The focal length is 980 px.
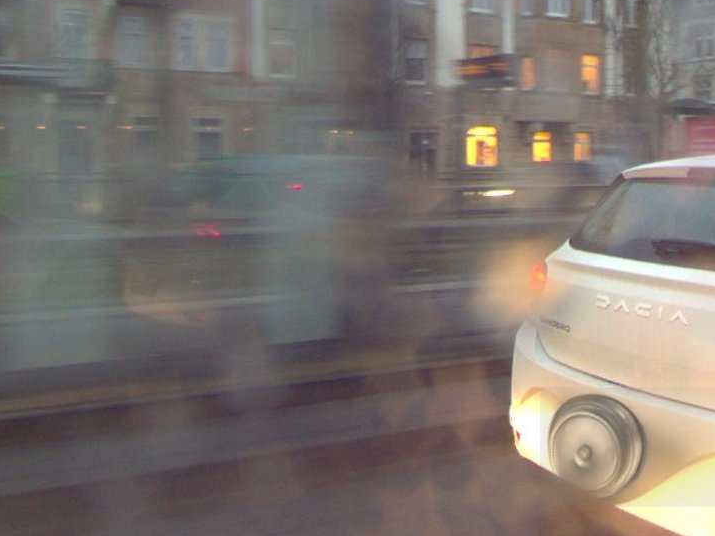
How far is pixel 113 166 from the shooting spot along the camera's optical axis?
15.7 ft

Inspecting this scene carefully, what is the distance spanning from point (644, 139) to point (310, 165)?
2.87 metres

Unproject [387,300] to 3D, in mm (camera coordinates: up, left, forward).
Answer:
(-174, -175, 5887)

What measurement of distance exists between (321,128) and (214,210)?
1121mm

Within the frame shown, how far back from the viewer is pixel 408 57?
5.62 m

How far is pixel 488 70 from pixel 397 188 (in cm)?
1403

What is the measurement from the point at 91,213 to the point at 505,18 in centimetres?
4435

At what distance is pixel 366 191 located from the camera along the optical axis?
19.3 ft

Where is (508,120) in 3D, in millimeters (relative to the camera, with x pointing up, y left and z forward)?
(6907, -7327, 47490)

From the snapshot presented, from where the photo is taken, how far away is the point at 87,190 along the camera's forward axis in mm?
4879

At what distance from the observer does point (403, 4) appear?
18.4 feet

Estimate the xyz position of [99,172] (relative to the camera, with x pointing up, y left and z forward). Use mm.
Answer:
(448, 1254, 4750)

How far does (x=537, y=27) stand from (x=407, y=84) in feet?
140

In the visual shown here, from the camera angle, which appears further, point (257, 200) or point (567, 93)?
point (567, 93)

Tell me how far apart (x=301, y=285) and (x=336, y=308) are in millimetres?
487

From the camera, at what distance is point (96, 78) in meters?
4.77

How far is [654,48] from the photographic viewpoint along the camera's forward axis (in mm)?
7502

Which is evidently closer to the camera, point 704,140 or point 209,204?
point 209,204

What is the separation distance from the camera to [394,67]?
18.6 feet

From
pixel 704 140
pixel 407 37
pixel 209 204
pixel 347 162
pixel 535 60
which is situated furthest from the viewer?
pixel 535 60

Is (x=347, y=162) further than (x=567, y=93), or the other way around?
(x=567, y=93)

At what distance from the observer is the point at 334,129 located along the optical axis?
5.99 metres

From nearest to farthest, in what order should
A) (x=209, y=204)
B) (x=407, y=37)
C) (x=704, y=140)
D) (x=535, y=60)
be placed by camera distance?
(x=209, y=204) < (x=407, y=37) < (x=704, y=140) < (x=535, y=60)
